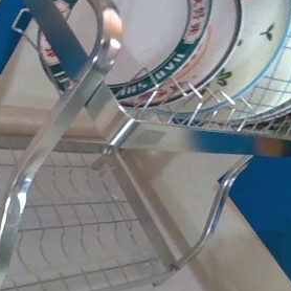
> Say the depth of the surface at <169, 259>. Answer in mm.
It's roughly 728 millimetres from the lens.
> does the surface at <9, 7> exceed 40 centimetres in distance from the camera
yes
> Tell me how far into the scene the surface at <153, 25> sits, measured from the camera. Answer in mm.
The depth is 386 millimetres.
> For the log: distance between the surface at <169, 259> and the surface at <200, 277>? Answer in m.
Approximately 0.14 metres.
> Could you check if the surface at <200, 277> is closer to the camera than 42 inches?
yes
